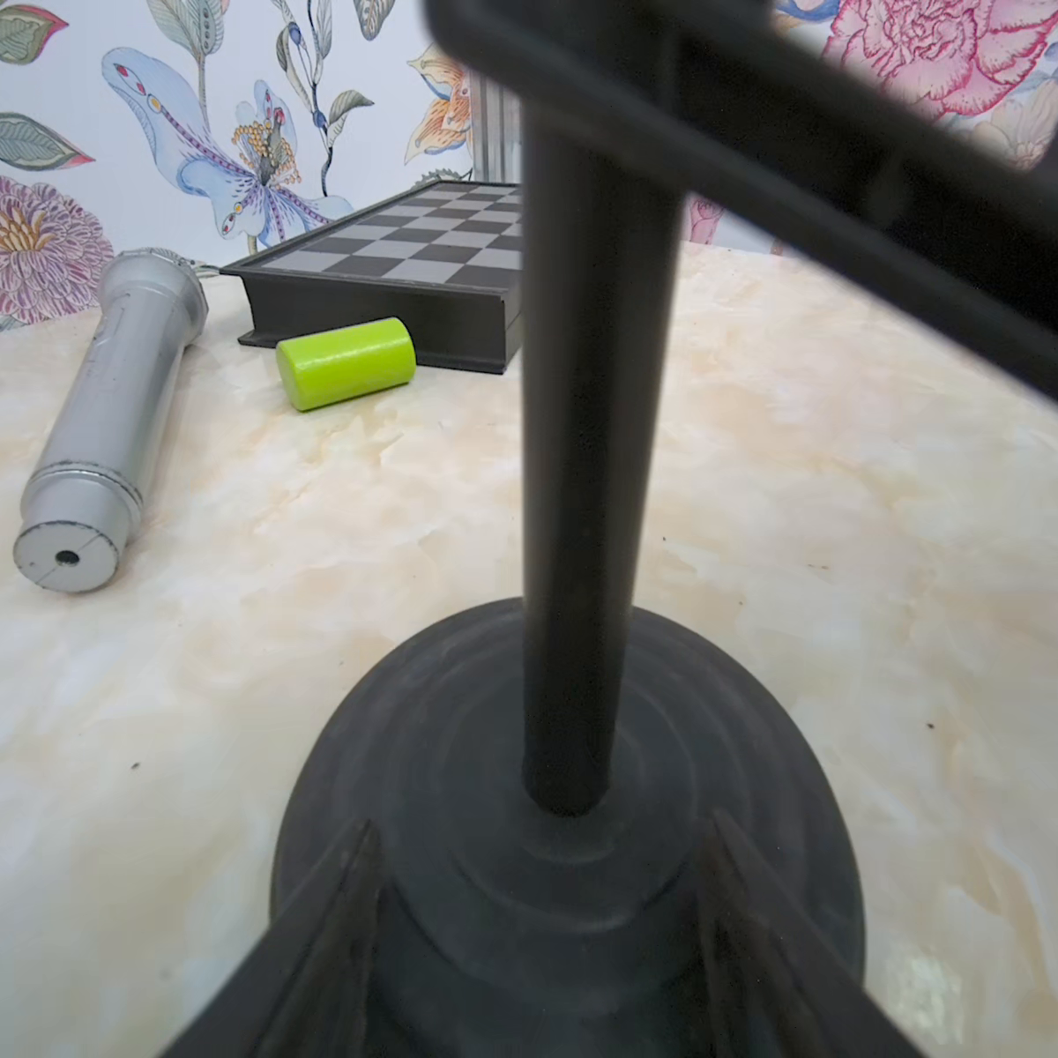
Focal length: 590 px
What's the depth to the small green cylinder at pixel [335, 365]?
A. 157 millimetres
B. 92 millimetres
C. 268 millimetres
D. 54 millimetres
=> C. 268 millimetres
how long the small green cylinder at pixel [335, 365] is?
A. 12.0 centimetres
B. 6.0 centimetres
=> B. 6.0 centimetres
